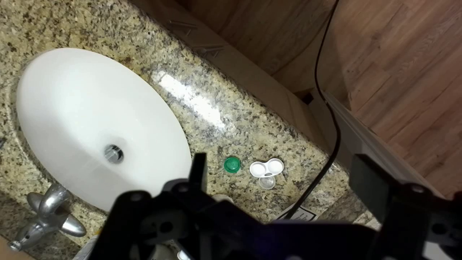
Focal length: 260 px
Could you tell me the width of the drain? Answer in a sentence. For the drain, the width is 3.9 centimetres.
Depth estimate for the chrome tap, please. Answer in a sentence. The distance from the camera to the chrome tap comes out to 56.4 centimetres.
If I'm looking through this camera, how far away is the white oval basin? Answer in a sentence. The camera is separated from the white oval basin by 51.9 centimetres.
